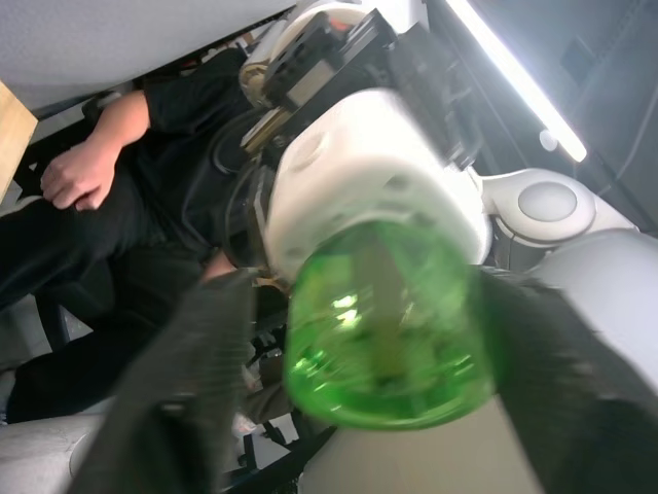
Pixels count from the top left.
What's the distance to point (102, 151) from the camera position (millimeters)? Roughly 701 millimeters
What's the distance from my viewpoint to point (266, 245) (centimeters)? Roughly 11.0 centimeters
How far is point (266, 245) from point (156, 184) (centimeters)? Roughly 81.9 centimeters
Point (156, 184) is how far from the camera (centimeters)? Roughly 84.5 centimeters
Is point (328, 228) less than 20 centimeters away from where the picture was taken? Yes
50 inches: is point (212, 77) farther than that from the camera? No
